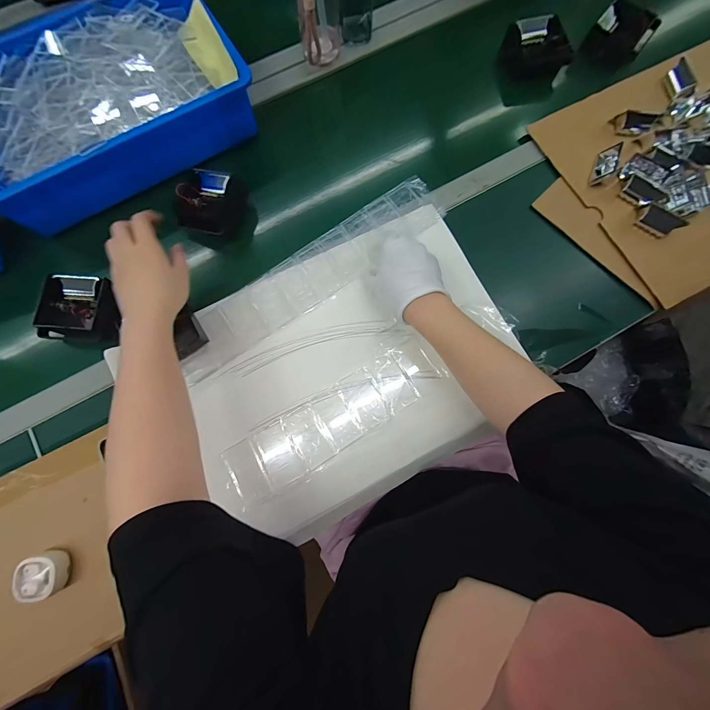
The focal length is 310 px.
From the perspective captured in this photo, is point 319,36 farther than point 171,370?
Yes

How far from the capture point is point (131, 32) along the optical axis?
487 mm

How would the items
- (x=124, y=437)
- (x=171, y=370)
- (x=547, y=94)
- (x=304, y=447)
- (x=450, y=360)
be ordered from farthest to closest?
1. (x=547, y=94)
2. (x=304, y=447)
3. (x=450, y=360)
4. (x=171, y=370)
5. (x=124, y=437)

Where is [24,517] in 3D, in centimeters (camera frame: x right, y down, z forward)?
(-44.2, 21.8, 41.5)

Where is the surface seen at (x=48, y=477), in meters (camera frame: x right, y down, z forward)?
(-0.430, 0.172, 0.435)

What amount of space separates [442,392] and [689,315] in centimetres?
57.7

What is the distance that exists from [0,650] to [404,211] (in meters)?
0.827

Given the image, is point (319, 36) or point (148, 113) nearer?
point (148, 113)

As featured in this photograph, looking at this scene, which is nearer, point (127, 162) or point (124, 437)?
point (124, 437)

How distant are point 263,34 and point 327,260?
69.0 cm

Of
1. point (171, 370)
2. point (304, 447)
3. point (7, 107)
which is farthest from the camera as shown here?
point (7, 107)

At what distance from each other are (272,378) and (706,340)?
0.844 metres

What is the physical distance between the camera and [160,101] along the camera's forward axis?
46.5 cm

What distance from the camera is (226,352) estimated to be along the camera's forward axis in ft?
1.482

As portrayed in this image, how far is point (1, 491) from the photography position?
0.415 meters

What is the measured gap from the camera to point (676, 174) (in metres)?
0.503

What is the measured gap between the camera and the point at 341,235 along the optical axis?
0.490 m

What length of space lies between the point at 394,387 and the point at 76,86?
654 millimetres

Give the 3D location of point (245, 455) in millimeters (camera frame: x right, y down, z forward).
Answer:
(-149, 137, 424)

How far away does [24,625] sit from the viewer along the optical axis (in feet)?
1.416

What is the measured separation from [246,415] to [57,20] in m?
0.694

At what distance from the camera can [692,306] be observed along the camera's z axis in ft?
1.999

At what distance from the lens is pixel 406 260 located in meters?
0.394
